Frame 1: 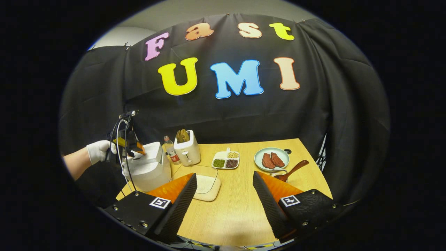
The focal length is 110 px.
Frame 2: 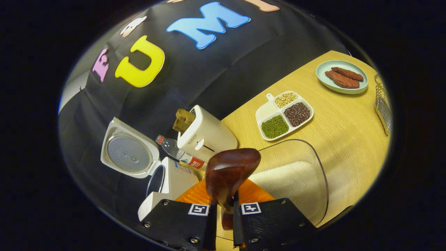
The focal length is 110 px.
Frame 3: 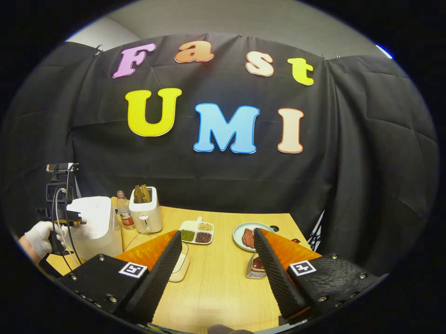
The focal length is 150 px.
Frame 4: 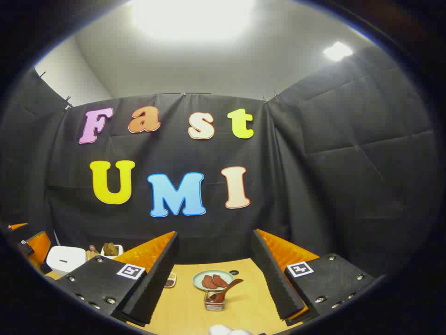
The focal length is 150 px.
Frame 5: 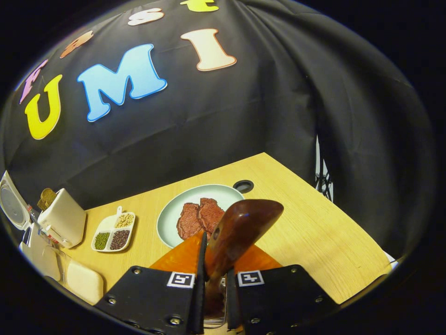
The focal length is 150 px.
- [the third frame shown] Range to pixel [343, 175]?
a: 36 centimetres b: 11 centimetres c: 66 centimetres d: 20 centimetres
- c: 66 centimetres
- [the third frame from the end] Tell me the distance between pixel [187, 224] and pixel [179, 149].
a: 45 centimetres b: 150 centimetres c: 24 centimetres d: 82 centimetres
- a: 45 centimetres
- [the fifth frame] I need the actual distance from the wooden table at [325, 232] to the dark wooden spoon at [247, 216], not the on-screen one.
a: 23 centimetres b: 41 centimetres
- a: 23 centimetres
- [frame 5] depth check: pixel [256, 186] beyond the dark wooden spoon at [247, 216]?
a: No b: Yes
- b: Yes
